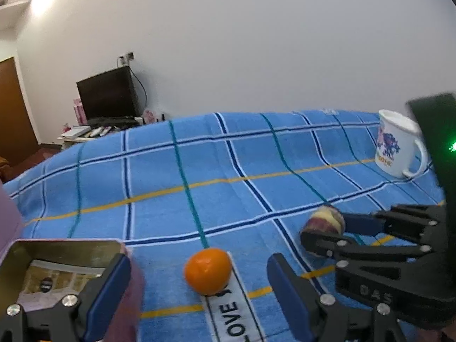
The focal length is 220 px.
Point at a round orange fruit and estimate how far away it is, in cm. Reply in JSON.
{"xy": [208, 275], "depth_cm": 15.1}
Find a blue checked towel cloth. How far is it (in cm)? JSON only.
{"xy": [169, 178], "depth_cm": 28.8}
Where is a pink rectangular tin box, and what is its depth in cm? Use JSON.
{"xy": [64, 252], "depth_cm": 17.4}
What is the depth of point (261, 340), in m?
0.126
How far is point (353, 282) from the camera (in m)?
0.084
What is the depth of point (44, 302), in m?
0.156
